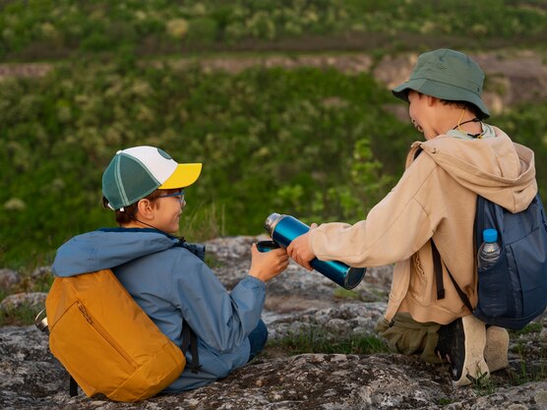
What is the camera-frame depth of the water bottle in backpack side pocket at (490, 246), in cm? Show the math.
Edge pixels: (493, 228), (485, 269)
Real span across the line of sight ≈ 16.3 cm
Span in the image = √((493 - 485)² + (269 - 228)²) = 42 px
Focal length ≈ 740 px
Depth = focal length · real span / span in the image = 740 · 16.3 / 42 = 287.2 cm
